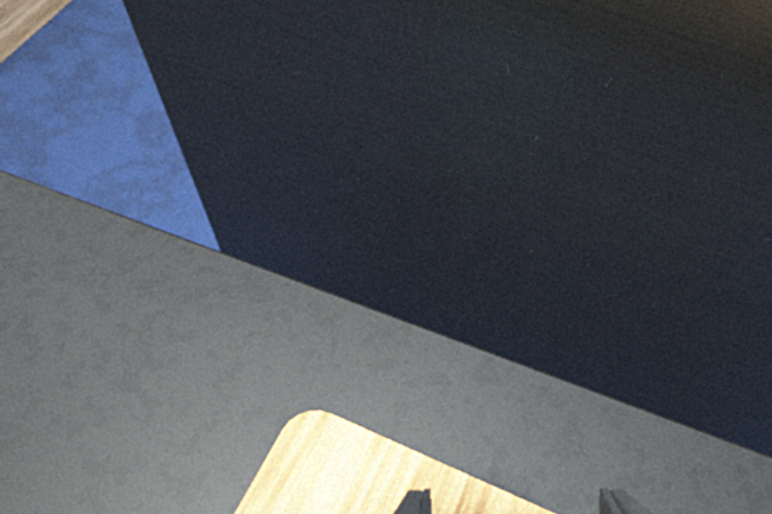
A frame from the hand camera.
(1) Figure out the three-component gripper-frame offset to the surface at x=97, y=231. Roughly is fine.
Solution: left 184 mm; up 48 mm; forward 172 mm
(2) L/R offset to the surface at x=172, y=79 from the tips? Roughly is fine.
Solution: left 210 mm
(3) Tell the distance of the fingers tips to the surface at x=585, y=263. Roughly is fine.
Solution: about 328 mm
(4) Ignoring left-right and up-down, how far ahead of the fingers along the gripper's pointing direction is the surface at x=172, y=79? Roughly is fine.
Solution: about 316 mm
